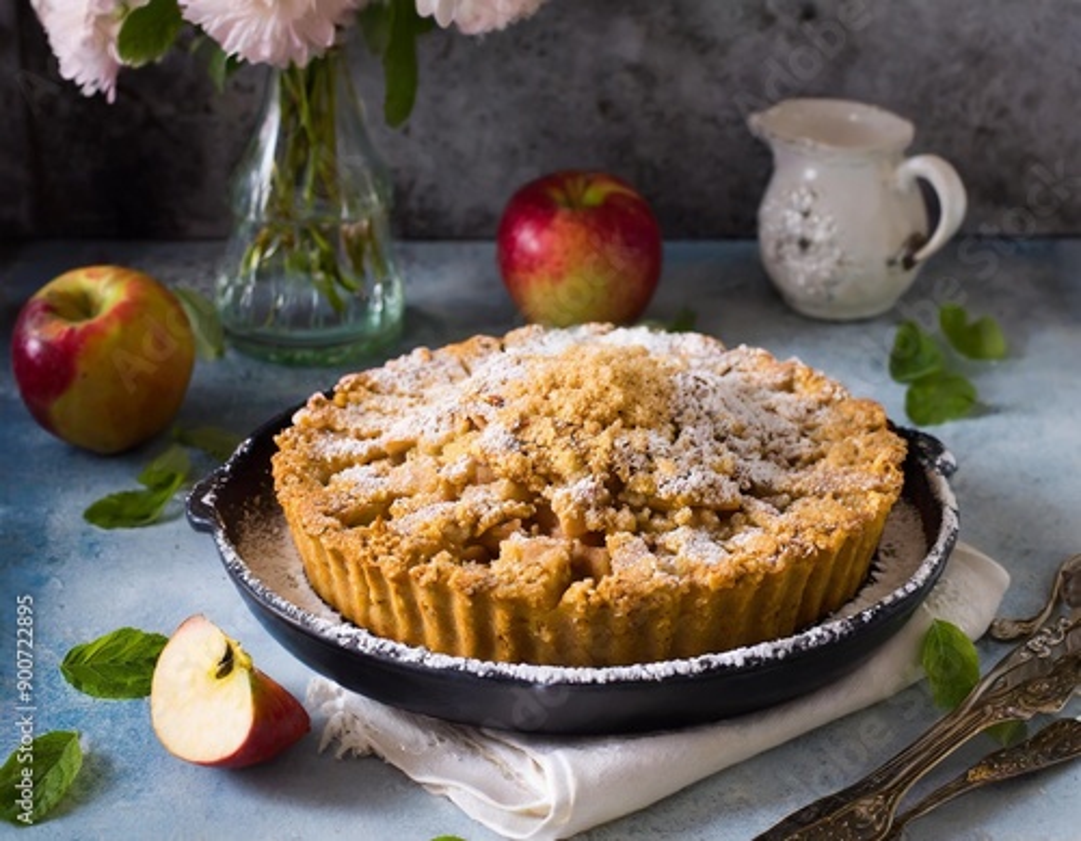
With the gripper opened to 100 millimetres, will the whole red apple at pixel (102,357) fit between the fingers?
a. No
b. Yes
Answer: b. Yes
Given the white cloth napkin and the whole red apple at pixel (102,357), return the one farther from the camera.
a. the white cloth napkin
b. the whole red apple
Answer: b. the whole red apple
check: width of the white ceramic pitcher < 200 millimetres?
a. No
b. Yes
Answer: b. Yes
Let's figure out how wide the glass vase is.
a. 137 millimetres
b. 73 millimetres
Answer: b. 73 millimetres
